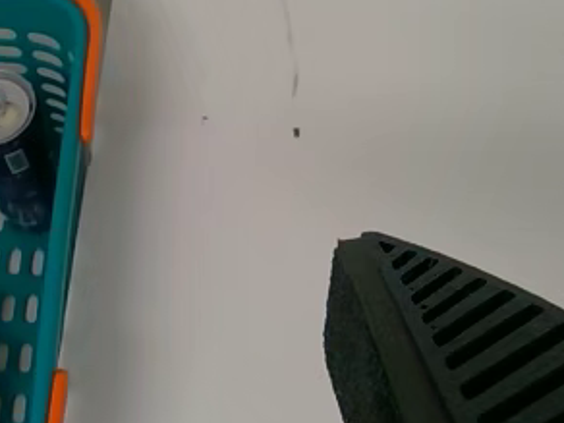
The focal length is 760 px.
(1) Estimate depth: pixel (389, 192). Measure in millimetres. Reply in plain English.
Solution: From the lens, pixel (389, 192) is about 468 millimetres away.
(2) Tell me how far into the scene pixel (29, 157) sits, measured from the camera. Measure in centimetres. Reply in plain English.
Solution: Pixel (29, 157) is at a depth of 46.6 centimetres.
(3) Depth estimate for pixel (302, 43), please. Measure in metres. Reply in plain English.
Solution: Pixel (302, 43) sits 0.501 metres from the camera.
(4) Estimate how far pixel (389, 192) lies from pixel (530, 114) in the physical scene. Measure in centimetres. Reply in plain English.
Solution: The estimated distance from pixel (389, 192) to pixel (530, 114) is 10.6 centimetres.
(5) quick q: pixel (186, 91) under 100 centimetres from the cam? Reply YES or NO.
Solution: YES
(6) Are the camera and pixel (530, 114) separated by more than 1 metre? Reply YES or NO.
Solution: NO
